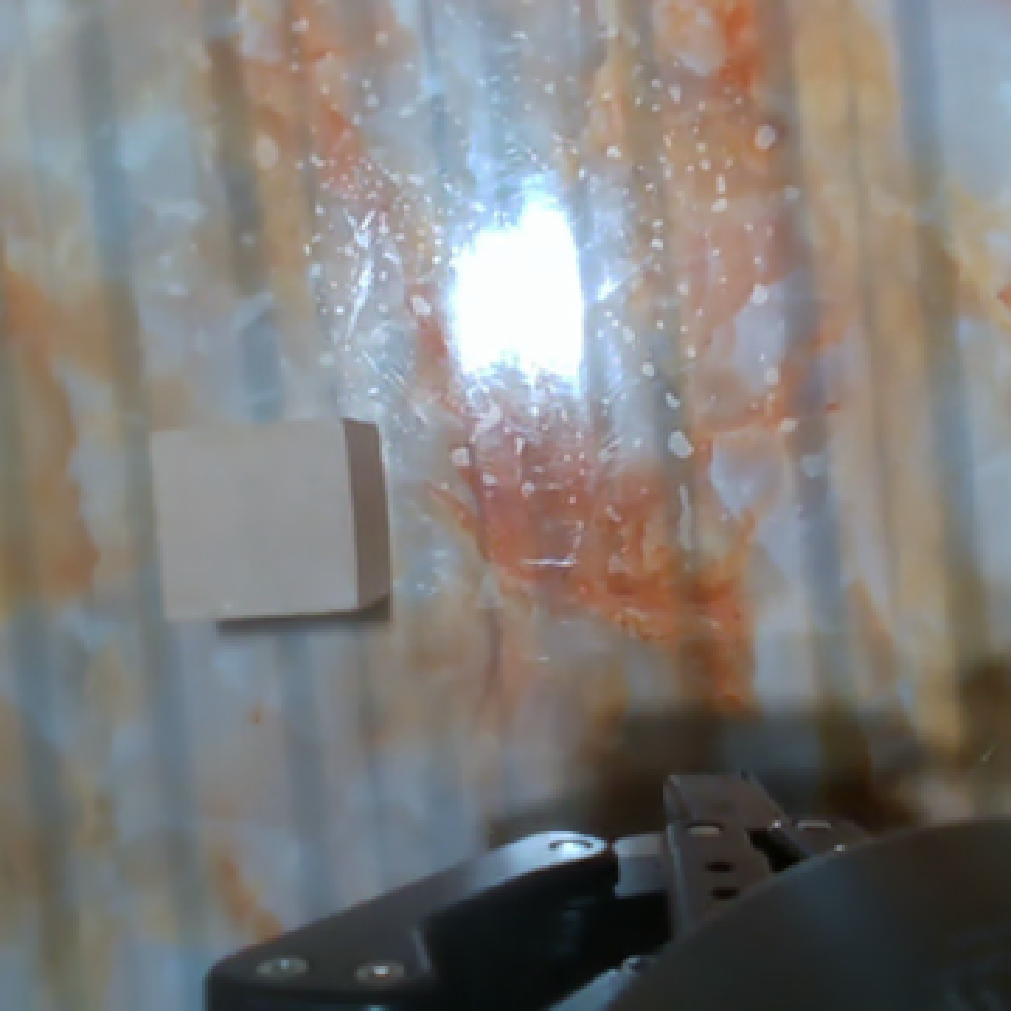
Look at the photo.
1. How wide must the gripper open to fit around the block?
7.3 cm.
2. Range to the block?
37.2 cm.
